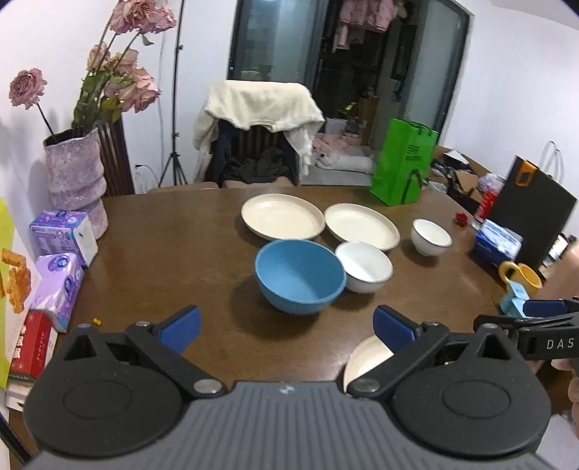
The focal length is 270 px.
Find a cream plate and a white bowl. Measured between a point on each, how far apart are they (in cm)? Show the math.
Cream plate: at (272, 216), depth: about 65.9 cm
White bowl: at (368, 268), depth: about 53.8 cm
Difference across the image: about 23.6 cm
Depth difference = 65.9 - 53.8 = 12.1 cm
Straight-line distance = sqrt(difference across the image^2 + depth difference^2) = sqrt(23.6^2 + 12.1^2) = 26.5 cm
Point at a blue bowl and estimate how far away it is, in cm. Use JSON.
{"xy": [300, 276], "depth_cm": 49.9}
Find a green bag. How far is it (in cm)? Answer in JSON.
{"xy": [409, 145], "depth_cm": 72.5}
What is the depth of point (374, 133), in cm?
384.0
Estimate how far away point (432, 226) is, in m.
0.670
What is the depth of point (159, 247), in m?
0.525
